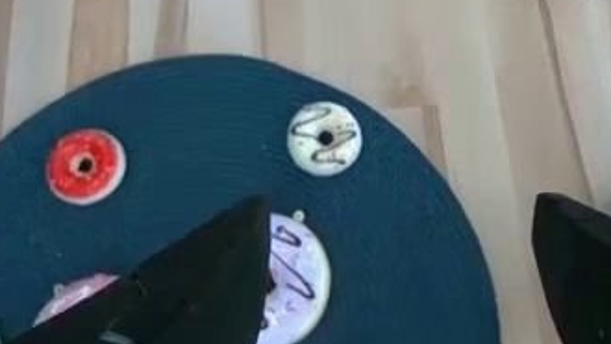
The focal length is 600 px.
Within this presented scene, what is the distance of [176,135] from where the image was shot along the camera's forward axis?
420 millimetres

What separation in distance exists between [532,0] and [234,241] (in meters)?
0.42

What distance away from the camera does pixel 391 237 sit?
396mm

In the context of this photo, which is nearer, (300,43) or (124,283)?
(124,283)

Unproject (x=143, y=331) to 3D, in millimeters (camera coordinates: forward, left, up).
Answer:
(63, 16, -16)

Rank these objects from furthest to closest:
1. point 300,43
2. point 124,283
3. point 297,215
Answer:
point 300,43 → point 297,215 → point 124,283

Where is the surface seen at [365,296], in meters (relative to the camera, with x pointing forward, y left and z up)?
(0.389, -0.039, -0.079)

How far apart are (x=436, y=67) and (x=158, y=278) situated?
379 mm

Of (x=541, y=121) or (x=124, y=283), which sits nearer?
(x=124, y=283)

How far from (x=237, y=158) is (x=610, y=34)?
0.943ft

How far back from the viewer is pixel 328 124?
0.40 metres

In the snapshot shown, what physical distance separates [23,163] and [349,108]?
0.731ft

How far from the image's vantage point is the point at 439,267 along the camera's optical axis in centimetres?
38.9

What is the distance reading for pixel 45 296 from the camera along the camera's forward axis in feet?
1.31

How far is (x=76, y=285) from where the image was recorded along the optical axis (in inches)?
15.01

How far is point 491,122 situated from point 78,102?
11.37 inches

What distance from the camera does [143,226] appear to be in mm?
407

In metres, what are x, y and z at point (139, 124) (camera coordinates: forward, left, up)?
(0.423, 0.113, 0.033)

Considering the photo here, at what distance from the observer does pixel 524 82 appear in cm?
42.0

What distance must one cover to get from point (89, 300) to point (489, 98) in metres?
0.39

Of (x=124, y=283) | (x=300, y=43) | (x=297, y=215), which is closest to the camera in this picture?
(x=124, y=283)

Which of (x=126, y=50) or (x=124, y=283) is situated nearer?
(x=124, y=283)

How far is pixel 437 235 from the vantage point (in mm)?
394
